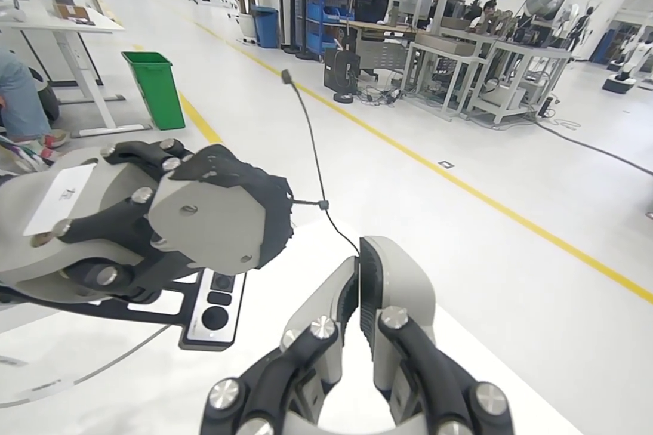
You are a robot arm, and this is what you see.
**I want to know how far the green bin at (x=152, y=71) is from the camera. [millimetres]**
The green bin at (x=152, y=71) sits 1862 millimetres from the camera.

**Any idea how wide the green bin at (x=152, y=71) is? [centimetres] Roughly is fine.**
The green bin at (x=152, y=71) is approximately 25 centimetres in width.

